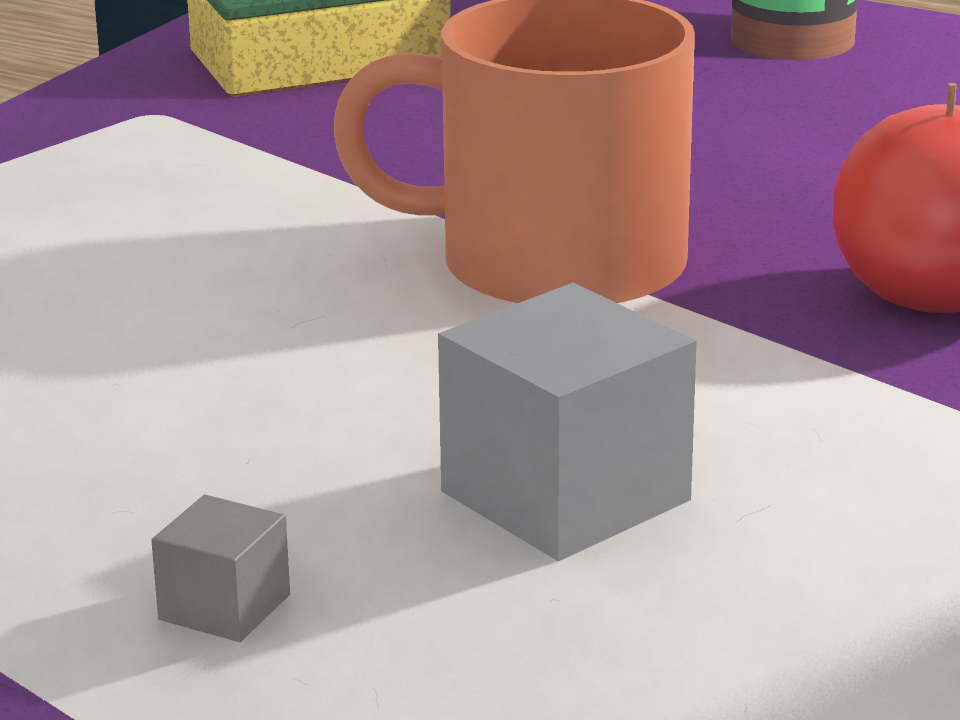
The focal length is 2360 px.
> What distance is there between the block at pixel x=566, y=418 and the point at x=326, y=51?
About 37.5 centimetres
> distance from camera to the block at pixel x=566, y=418?
About 60.8 centimetres
> Depth reading at the point at x=694, y=105?
About 92.9 centimetres
> Which of the mug at pixel x=549, y=145 or the cube at pixel x=221, y=567 is the shorter distance from the camera?
The cube
> hey which is further back, the point at x=643, y=502 or the point at x=366, y=44
The point at x=366, y=44
